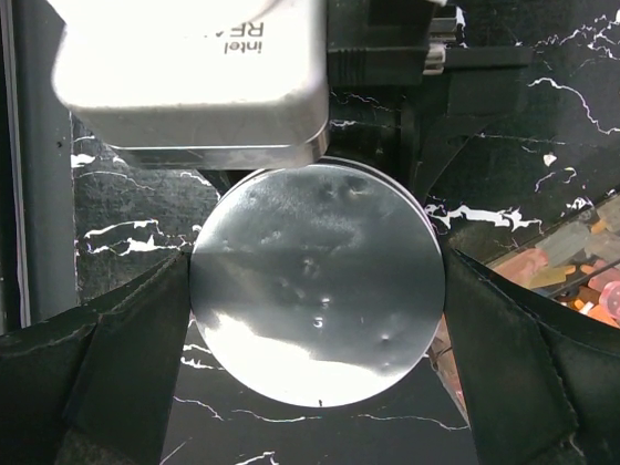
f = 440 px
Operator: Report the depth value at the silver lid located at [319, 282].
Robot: about 139 mm
